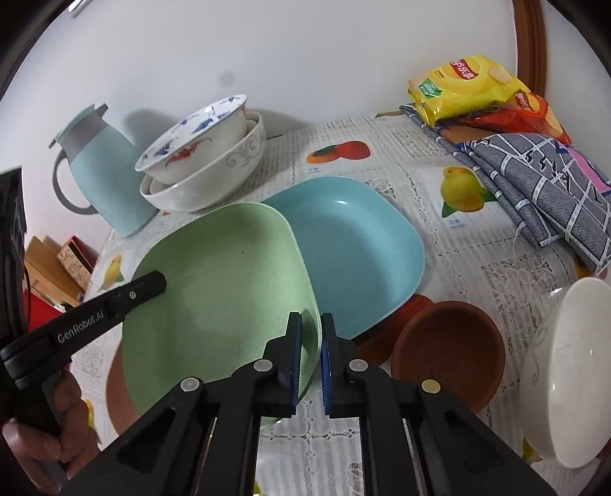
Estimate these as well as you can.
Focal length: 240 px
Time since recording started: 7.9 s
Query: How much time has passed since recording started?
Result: 7.9 seconds
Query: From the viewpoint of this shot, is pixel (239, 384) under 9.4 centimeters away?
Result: Yes
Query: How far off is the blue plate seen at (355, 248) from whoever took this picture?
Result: Roughly 18.6 centimeters
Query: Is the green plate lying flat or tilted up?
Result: The green plate is tilted up on its edge between the gripper's jaws.
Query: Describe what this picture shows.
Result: A black gripper holds a green plate over a table with a patterned cloth, surrounded by a blue plate, bowls, a jug, folded fabric and snack packets.
